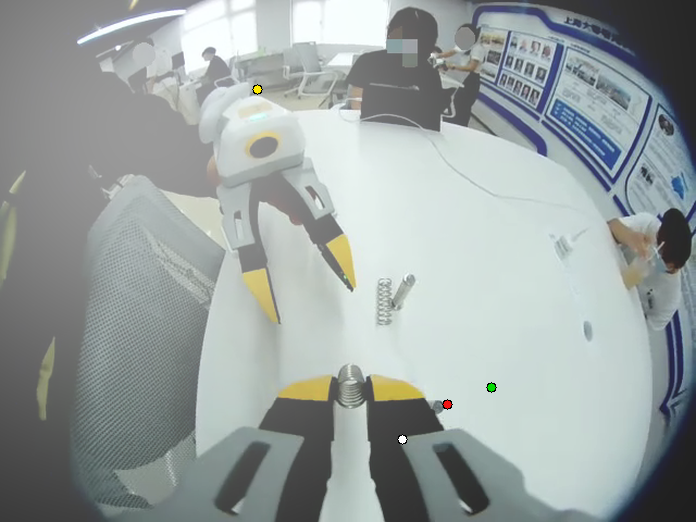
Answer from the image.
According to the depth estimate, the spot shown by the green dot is 20.0 centimeters from the camera.
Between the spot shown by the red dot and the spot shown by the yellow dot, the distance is 454.5 centimeters.
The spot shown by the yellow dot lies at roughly 283.7 centimeters from the camera.
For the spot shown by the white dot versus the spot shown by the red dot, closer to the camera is the spot shown by the white dot.
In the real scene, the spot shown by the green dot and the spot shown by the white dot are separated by 22.1 centimeters, point to point.
